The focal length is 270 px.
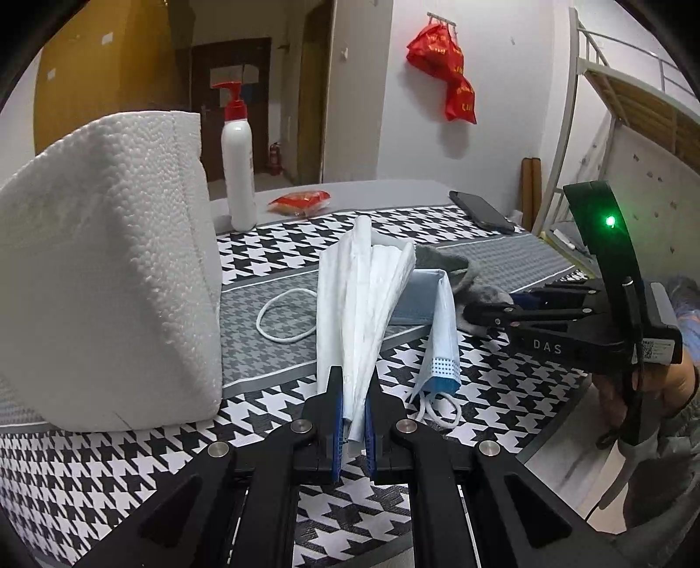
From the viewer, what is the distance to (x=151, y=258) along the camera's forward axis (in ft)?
0.25

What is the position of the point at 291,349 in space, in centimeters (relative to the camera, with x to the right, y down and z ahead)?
(-4.4, 3.3, 19.1)

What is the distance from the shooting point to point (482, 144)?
4.629 feet

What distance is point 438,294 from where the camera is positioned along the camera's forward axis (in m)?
0.18

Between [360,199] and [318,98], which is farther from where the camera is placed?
[318,98]

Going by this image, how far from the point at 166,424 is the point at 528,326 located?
0.767 ft

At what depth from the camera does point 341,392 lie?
10.0 centimetres

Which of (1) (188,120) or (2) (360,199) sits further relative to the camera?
(2) (360,199)

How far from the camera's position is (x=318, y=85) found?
6.406ft

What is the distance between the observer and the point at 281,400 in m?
0.16

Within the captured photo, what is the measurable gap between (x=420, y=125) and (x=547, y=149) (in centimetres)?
140.9

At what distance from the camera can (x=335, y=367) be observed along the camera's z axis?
0.370 feet

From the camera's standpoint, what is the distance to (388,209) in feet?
1.36

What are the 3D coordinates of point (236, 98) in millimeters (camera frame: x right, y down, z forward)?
(-140, -249, 231)

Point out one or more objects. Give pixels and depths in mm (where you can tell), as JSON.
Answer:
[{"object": "folded white tissue", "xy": [365, 302], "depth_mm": 126}, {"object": "houndstooth cloth", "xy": [503, 393], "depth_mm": 168}, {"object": "big white paper towel roll", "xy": [110, 262]}]

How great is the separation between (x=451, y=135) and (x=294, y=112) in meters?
1.92

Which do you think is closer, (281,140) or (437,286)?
(437,286)

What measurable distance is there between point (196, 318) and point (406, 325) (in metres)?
0.16
